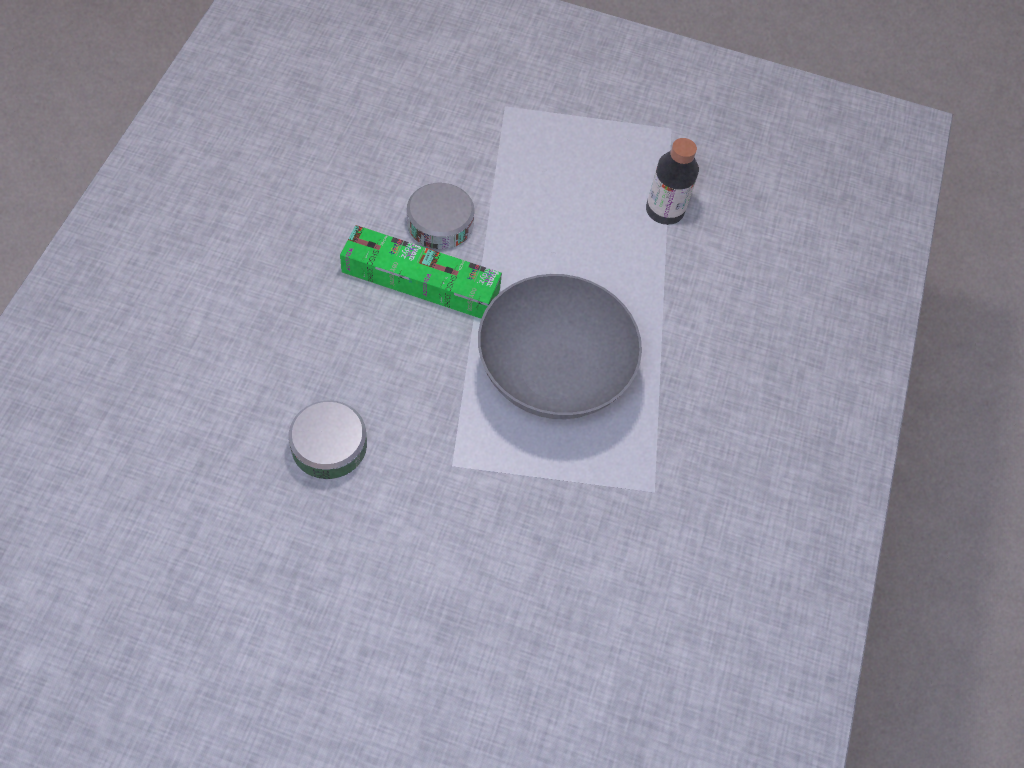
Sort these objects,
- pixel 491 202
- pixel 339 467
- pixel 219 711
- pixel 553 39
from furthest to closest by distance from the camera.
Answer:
1. pixel 553 39
2. pixel 491 202
3. pixel 339 467
4. pixel 219 711

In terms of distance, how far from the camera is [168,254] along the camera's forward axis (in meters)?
1.359

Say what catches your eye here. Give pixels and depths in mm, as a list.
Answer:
- box (419, 271): 1328 mm
- can (440, 215): 1376 mm

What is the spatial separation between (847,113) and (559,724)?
3.127 ft

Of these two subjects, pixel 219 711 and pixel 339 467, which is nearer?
pixel 219 711

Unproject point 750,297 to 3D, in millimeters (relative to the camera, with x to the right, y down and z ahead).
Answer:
(301, -109, 1394)

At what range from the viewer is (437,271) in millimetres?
1330

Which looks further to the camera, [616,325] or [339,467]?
[616,325]

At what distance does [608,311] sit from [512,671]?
0.433 meters

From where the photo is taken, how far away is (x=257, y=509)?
120.6 centimetres

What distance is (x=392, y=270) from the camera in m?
1.326

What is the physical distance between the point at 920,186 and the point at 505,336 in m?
0.634

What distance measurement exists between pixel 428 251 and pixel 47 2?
5.822 ft

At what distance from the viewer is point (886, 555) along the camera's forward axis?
2.082 meters

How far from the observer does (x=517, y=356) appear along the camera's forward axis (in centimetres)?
131.8

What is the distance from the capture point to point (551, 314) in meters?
1.332

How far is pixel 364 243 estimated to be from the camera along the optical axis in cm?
134.2

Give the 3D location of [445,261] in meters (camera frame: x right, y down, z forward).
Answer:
(-0.081, -0.148, 1.338)
